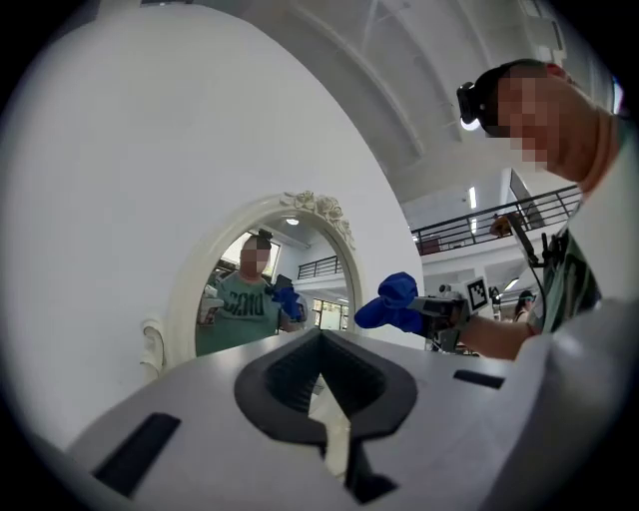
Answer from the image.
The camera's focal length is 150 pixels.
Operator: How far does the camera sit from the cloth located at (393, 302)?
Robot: 9.8 in
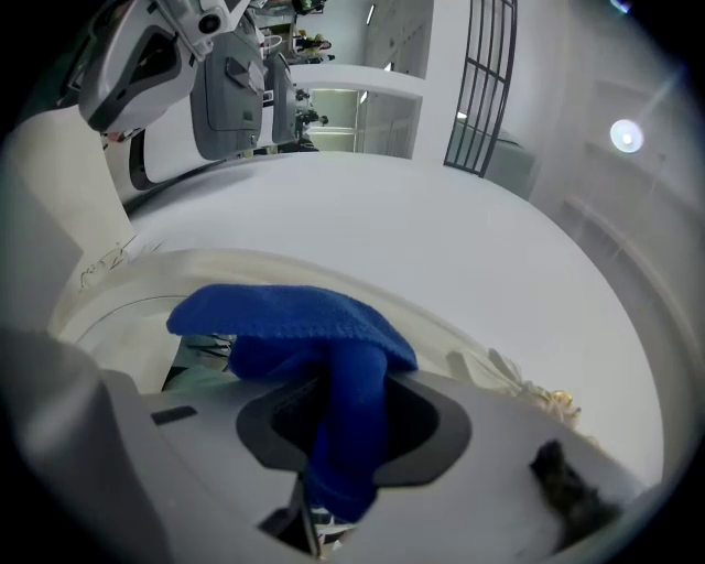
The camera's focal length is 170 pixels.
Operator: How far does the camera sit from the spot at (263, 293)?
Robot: 3.8 in
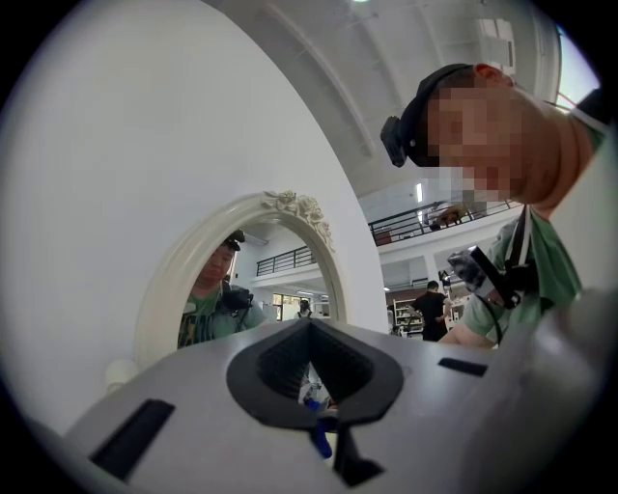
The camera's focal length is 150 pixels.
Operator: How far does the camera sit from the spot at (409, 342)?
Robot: 2.4 in
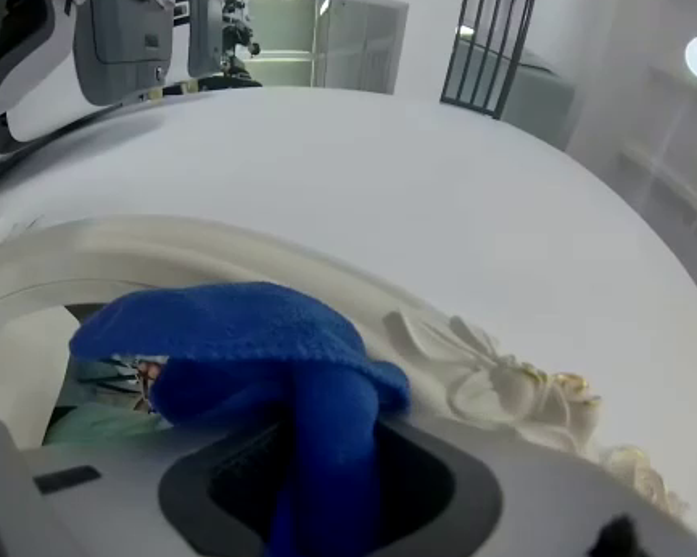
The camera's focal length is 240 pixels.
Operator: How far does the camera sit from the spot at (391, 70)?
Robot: 67.3 in
